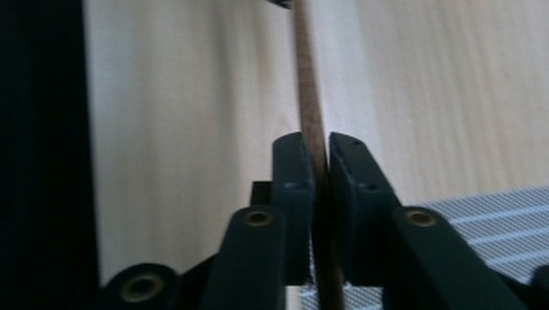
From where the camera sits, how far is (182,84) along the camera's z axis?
0.190 metres

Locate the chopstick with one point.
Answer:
[304, 71]

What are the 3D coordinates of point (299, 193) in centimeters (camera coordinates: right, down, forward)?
(0.6, 0.9, 7.8)

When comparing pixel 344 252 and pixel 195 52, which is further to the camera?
pixel 195 52

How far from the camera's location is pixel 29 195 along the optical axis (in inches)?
7.28

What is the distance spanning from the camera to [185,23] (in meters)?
0.195

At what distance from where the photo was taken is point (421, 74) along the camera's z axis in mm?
207

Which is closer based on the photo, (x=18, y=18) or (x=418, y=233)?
(x=418, y=233)

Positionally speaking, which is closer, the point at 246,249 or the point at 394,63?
the point at 246,249

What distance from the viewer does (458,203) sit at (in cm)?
19.9

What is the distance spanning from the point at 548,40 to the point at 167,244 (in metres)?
0.267

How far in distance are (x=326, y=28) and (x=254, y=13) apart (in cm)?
4.4

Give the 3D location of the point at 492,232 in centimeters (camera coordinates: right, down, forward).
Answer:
(12.6, 4.5, 19.9)

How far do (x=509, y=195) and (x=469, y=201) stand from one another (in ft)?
0.088

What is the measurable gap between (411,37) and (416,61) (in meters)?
0.016

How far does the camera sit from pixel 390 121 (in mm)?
201

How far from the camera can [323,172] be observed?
9.7 centimetres

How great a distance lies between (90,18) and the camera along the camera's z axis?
0.189 m
